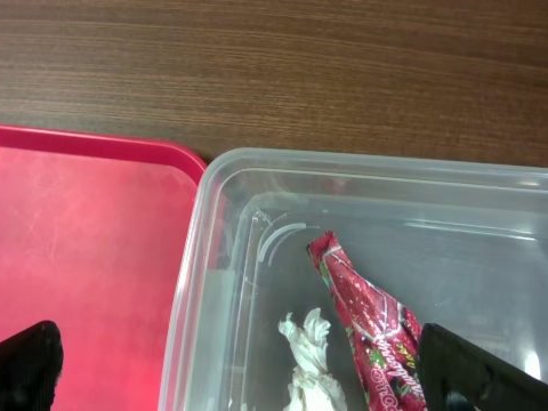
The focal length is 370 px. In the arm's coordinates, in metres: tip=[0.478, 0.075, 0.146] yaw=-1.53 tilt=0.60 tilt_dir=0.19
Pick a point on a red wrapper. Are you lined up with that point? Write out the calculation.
Red wrapper: at (380, 323)
Spot straight below the gripper: (262, 295)
Gap right in the picture ≈ 0.068 m
Gap up in the picture ≈ -0.014 m
Picture right, in the arm's axes = (cos(yaw), sin(yaw)) = (cos(-1.53), sin(-1.53)) = (0.041, -0.999)
Picture up, in the arm's axes = (-sin(yaw), cos(yaw)) = (0.999, 0.041)
Move = gap right × picture right + gap up × picture up = 0.068 × (0.041, -0.999) + (-0.014) × (0.999, 0.041) = (-0.011, -0.069) m
Target = tip + move = (0.478, 0.075) + (-0.011, -0.069) = (0.467, 0.006) m
Distance to move = √((-0.011)² + (-0.069)²) = 0.070 m
Lined up (within 0.02 m)? 0.070 ≥ 0.02, so no
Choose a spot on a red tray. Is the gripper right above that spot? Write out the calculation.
Red tray: at (32, 217)
Spot straight below the gripper: (262, 295)
Gap right in the picture ≈ -0.171 m
Gap up in the picture ≈ 0.054 m
Picture right, in the arm's axes = (cos(yaw), sin(yaw)) = (cos(-1.53), sin(-1.53)) = (0.041, -0.999)
Picture up, in the arm's axes = (-sin(yaw), cos(yaw)) = (0.999, 0.041)
Move = gap right × picture right + gap up × picture up = -0.171 × (0.041, -0.999) + 0.054 × (0.999, 0.041) = (0.047, 0.173) m
Target = tip + move = (0.478, 0.075) + (0.047, 0.173) = (0.525, 0.248) m
Distance to move = √(0.047² + 0.173²) = 0.179 m
Lined up (within 0.02 m)? 0.179 ≥ 0.02, so no
